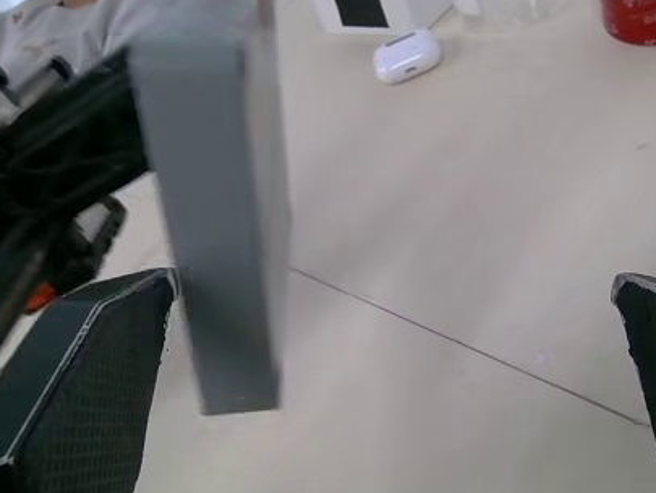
the lid at (219, 187) distance to camera: 4.1 in.
farther from camera (point (417, 307) vs point (514, 30)): Point (514, 30).
point (209, 122) z-depth: 3.9 in.
Euclidean distance point (480, 260) to the lid at (219, 187): 9.6 in.
nearer the camera, point (101, 68) or point (480, 260): Point (101, 68).
point (230, 222)/point (89, 341) closer to camera: Point (89, 341).
distance point (514, 30) to point (417, 307): 10.5 in.
